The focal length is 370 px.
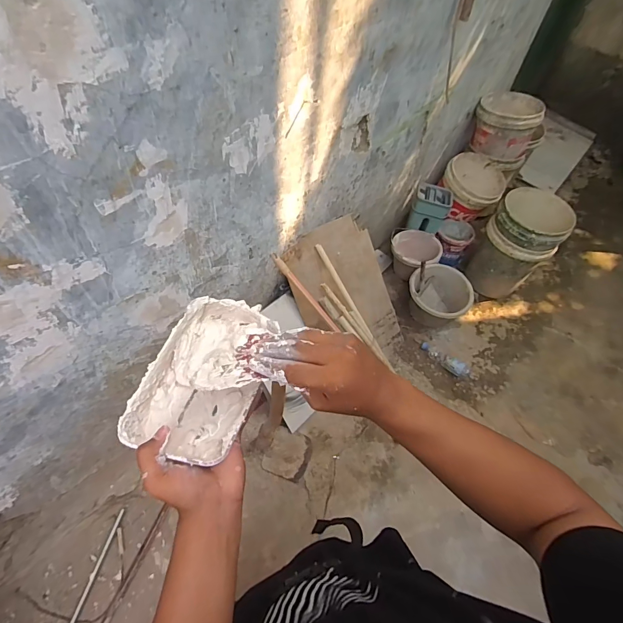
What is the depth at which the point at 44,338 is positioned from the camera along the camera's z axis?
71.3 centimetres

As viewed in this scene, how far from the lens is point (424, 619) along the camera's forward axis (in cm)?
30.3

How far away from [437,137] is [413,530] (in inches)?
70.35

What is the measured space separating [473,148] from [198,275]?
78.01 inches

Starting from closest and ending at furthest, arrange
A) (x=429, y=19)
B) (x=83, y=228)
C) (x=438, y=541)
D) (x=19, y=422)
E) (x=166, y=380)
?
1. (x=166, y=380)
2. (x=83, y=228)
3. (x=19, y=422)
4. (x=429, y=19)
5. (x=438, y=541)

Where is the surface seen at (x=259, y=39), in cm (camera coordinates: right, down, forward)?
(-10.0, -51.7, 71.1)

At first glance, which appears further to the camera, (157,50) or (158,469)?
(157,50)

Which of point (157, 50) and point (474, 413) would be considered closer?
point (157, 50)

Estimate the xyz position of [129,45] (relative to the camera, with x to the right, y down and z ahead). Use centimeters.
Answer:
(-26.3, -38.5, 53.9)

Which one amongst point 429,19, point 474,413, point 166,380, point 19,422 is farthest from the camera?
point 474,413

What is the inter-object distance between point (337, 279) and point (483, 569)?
45.12 inches

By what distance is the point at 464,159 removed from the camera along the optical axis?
2.31 meters

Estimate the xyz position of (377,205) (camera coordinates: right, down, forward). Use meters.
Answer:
(0.316, -0.510, 1.798)

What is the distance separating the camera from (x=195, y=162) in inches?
30.04

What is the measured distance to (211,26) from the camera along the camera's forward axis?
61.9 centimetres

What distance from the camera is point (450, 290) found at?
1910 mm

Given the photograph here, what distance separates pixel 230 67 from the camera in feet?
2.28

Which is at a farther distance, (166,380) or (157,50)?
(157,50)

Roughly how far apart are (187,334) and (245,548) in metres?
1.21

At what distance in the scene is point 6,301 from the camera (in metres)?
0.62

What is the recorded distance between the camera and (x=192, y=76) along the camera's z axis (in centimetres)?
64.7

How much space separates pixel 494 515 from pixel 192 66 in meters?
0.78

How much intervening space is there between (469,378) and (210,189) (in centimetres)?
151.2
